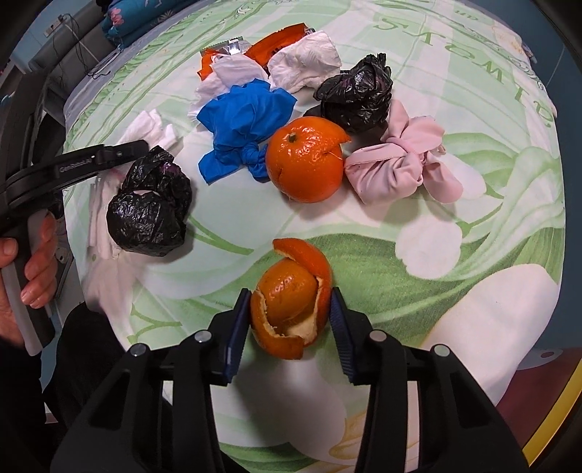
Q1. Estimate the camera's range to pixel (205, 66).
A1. 18.6 centimetres

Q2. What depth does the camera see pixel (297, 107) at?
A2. 17.8 centimetres

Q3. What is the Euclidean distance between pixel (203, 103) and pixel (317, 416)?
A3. 25.8 centimetres

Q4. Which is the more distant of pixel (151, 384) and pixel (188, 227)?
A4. pixel (188, 227)

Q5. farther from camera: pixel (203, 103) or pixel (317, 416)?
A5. pixel (203, 103)

